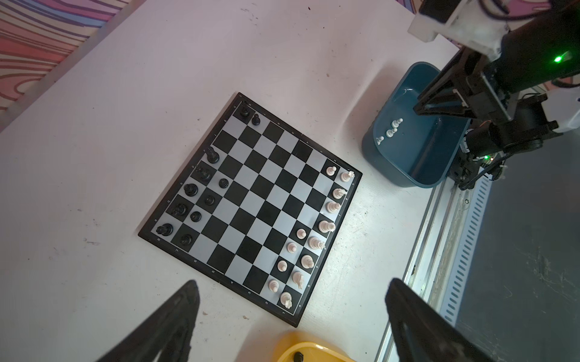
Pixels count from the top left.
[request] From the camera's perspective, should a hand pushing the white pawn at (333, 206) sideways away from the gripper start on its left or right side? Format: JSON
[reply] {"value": "left"}
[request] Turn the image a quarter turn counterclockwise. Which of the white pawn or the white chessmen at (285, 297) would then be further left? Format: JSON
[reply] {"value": "the white pawn"}
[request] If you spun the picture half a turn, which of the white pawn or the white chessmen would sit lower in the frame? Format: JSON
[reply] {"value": "the white pawn"}
